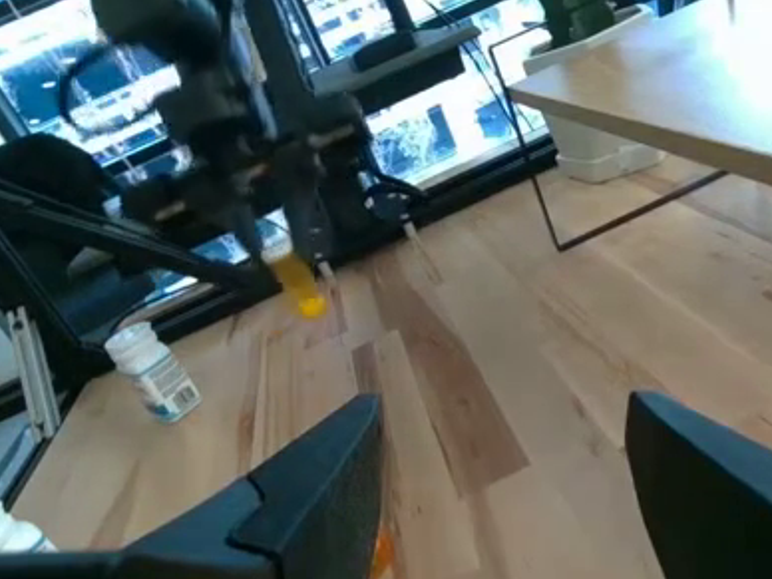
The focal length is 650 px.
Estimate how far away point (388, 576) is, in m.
0.318
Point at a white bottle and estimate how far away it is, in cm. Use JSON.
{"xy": [144, 357], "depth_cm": 53.3}
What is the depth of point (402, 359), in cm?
50.4
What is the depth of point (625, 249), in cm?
51.5
